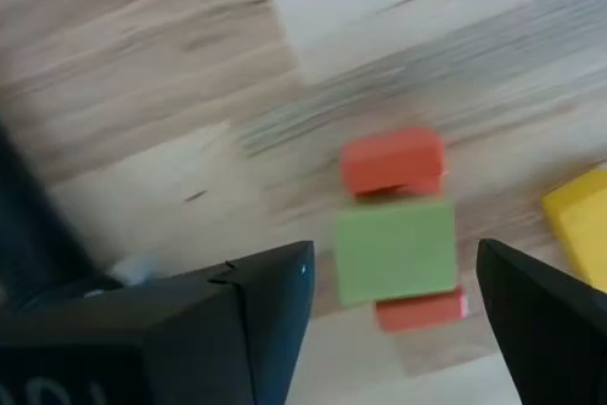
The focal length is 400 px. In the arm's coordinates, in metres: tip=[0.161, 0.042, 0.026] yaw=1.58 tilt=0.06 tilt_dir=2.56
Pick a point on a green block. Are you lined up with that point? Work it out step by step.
Green block: pixel (395, 251)
Spot straight below the gripper: (393, 245)
Gap right in the picture ≈ 0.001 m
Gap up in the picture ≈ -0.002 m
Picture right, in the arm's axes = (cos(yaw), sin(yaw)) = (cos(1.58), sin(1.58)) = (-0.009, 1.000)
Picture up, in the arm's axes = (-sin(yaw), cos(yaw)) = (-1.000, -0.009)
Move = gap right × picture right + gap up × picture up = 0.001 × (-0.009, 1.000) + (-0.002) × (-1.000, -0.009) = (0.002, 0.001) m
Goal = tip + move = (0.161, 0.042) + (0.002, 0.001) = (0.163, 0.043) m
Length of the move = √(0.002² + 0.001²) = 0.002 m
Lined up (within 0.02 m)? 0.002 < 0.02, so yes
